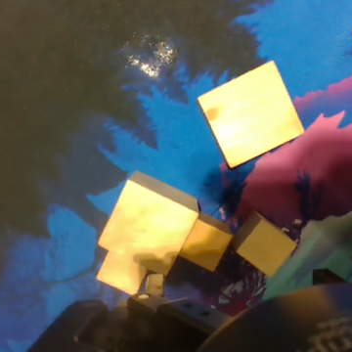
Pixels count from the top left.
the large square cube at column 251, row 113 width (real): 52 mm
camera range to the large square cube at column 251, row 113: 271 mm
